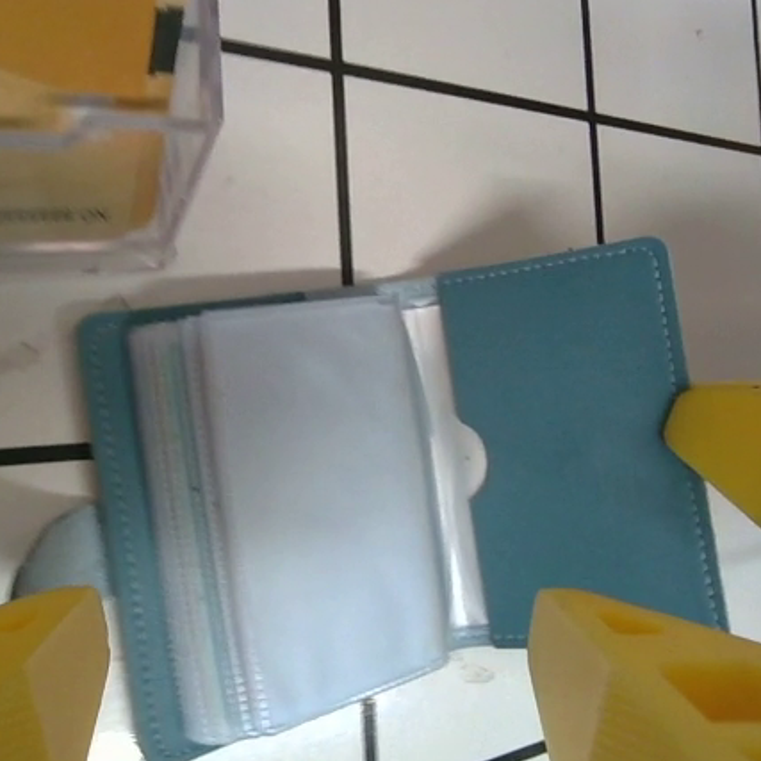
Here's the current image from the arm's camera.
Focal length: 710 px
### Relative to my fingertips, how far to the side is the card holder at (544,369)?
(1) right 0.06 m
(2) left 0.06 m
1

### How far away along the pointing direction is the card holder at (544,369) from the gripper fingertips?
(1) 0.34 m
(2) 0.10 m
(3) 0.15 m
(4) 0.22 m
2

